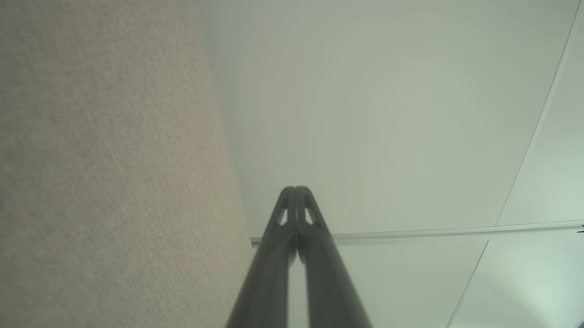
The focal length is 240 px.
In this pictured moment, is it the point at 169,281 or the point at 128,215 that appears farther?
the point at 169,281

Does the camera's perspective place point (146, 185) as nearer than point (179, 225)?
Yes

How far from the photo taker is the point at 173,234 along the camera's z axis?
231 mm

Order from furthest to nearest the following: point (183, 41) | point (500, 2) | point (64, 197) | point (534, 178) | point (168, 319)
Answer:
point (534, 178), point (500, 2), point (183, 41), point (168, 319), point (64, 197)

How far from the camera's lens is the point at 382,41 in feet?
1.546

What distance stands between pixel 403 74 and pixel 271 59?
0.281 m

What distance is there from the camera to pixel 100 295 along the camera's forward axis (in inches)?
6.01

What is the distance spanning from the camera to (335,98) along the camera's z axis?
0.541 metres

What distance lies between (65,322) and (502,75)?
72.2 cm

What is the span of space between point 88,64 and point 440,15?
55.7cm

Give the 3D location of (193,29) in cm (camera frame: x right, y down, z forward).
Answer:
(-12.4, -16.9, 29.7)

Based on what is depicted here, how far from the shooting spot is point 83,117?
0.145 m

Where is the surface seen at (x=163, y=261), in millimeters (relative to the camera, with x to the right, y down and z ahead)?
(-114, 87, 214)

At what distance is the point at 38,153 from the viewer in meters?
0.119

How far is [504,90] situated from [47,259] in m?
0.721

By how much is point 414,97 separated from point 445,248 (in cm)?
49.5

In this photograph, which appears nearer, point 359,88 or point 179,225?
point 179,225

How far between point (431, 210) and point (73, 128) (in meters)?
0.730

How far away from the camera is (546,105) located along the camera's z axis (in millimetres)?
504

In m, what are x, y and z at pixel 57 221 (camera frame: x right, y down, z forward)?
(-0.127, 0.031, 0.128)

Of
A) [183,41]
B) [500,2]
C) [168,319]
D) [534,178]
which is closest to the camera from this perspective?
[168,319]

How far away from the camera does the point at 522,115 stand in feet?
1.669

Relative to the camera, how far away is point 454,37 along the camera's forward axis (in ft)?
1.496
